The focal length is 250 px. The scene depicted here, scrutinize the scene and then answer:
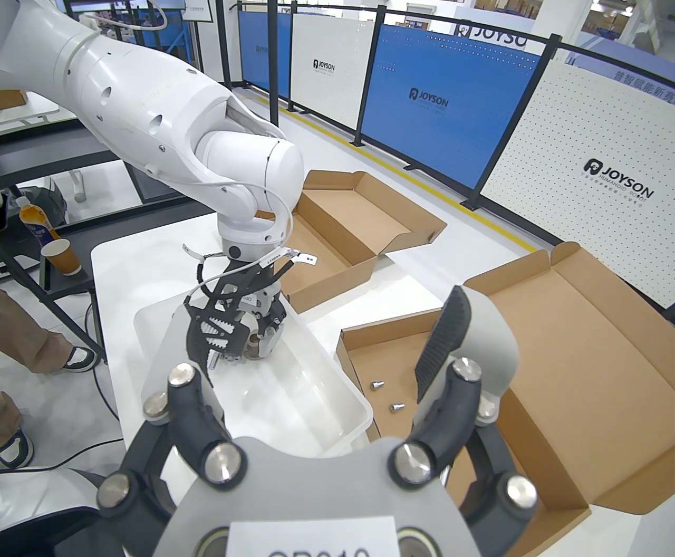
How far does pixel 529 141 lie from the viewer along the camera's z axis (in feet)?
5.055

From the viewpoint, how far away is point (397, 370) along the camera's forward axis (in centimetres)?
41.6

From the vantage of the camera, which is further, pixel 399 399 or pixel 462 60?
pixel 462 60

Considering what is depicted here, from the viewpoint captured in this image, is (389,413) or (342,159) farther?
(342,159)

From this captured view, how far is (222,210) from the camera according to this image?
26.3 cm

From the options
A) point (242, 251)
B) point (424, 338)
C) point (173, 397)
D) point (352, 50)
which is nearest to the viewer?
point (173, 397)

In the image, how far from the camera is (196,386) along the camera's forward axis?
7.7cm

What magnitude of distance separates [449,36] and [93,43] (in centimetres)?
231.8

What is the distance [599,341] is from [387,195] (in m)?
0.551

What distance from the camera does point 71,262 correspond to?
72.2 cm

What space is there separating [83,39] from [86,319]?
1264mm

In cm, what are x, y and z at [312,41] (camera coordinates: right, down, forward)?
(-14.5, -246.5, 247.5)

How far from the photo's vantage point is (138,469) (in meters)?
0.066

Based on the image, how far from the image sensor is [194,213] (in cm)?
96.7

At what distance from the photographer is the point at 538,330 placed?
1.297 feet

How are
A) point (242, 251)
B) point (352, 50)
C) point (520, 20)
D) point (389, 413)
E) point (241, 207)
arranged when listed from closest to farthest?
point (241, 207)
point (242, 251)
point (389, 413)
point (520, 20)
point (352, 50)

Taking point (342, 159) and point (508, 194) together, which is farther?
point (342, 159)

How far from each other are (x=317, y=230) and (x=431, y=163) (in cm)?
192.3

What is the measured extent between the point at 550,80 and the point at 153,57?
2107 mm

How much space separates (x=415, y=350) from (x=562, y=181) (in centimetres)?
186.6

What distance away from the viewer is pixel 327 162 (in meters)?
2.184

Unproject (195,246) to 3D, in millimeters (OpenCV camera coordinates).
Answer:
(-296, -69, 564)

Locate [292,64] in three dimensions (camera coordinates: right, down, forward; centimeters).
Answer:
(-40.1, -251.1, 282.2)
